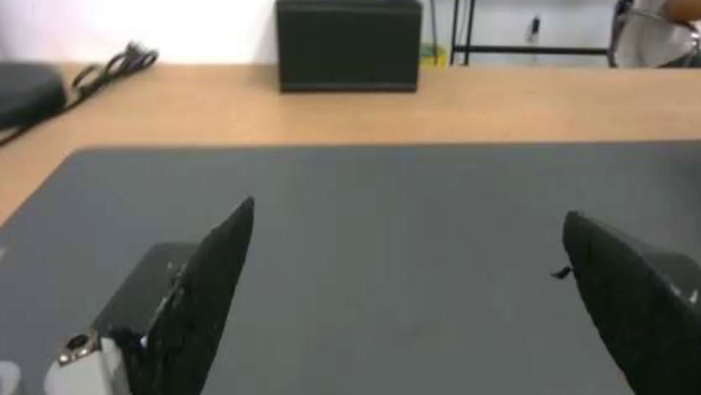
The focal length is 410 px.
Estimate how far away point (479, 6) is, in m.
2.829
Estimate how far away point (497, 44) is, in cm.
298.2
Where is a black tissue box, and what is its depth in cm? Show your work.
Position in the image: (341, 44)
Opposite edges: (277, 37), (420, 37)
Apparent size = 420 - 277 = 143 px
True size ≈ 19.8 cm
Depth = focal length * true size / apparent size = 410 * 19.8 / 143 = 56.8 cm
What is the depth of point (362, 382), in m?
0.250
